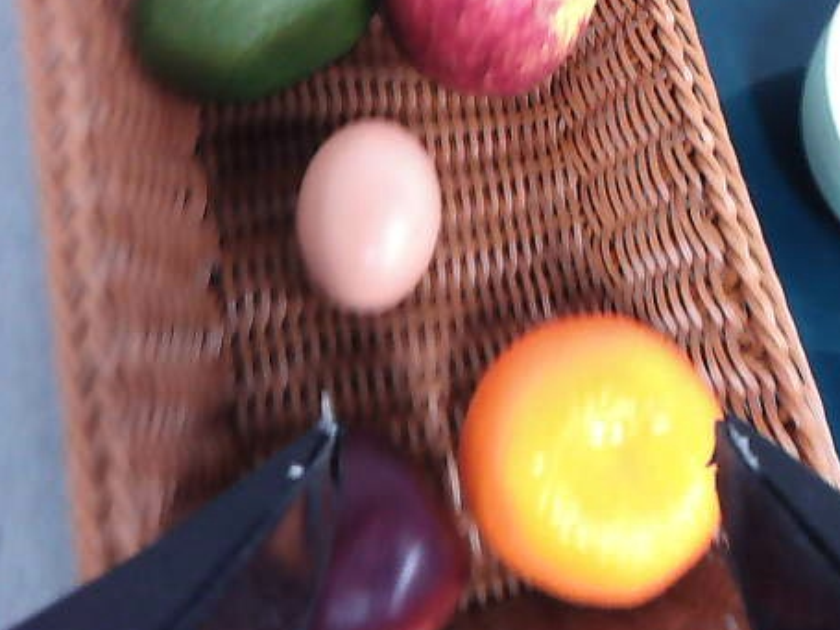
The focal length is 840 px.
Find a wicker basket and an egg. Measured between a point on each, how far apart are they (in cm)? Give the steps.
Wicker basket: pixel (597, 196), depth: about 30.4 cm
Egg: pixel (368, 207), depth: about 25.1 cm
Offset across the image: about 7.3 cm
Depth offset = 30.4 - 25.1 = 5.3 cm
Straight-line distance = sqrt(offset across the image^2 + depth offset^2) = sqrt(7.3^2 + 5.3^2) = 9.0 cm
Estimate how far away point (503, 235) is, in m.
0.300
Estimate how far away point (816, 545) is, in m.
0.090
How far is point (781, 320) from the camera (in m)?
0.257
